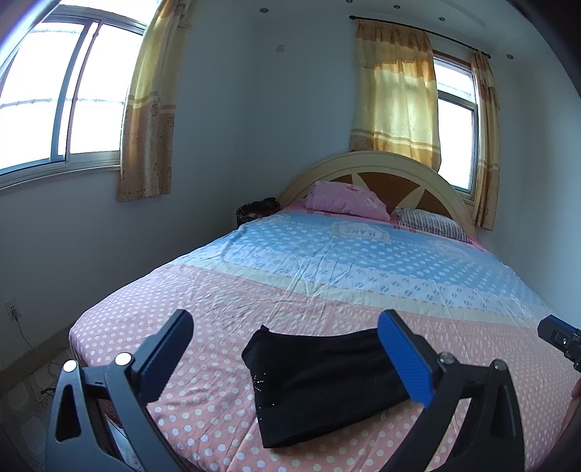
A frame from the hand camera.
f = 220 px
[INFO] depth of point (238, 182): 215 centimetres.
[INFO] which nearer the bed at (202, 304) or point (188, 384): Point (188, 384).
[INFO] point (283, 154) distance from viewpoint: 193 centimetres.
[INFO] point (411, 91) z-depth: 137 centimetres.
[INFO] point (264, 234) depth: 93 centimetres.
